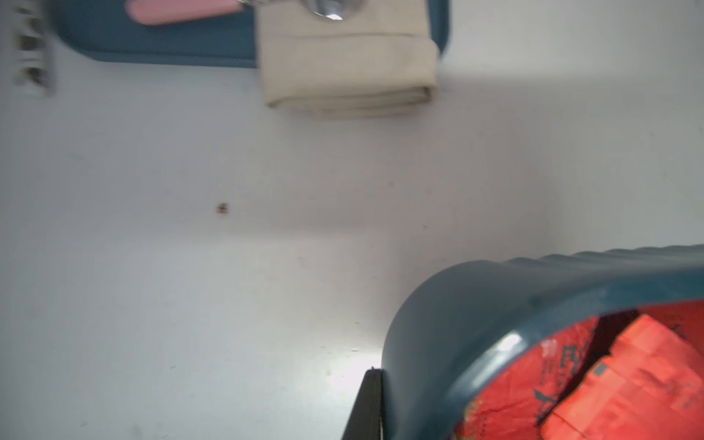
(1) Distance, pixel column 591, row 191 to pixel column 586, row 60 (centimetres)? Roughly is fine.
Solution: Around 12 cm.
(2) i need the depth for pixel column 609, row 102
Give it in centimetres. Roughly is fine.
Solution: That's 24 cm.
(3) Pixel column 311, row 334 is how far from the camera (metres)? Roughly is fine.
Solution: About 0.21 m from the camera.
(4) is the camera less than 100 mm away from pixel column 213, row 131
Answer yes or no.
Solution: No.
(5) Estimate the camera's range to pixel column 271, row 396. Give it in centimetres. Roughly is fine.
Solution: Depth: 21 cm.
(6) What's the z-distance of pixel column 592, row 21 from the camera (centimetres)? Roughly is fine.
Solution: 24 cm from the camera.
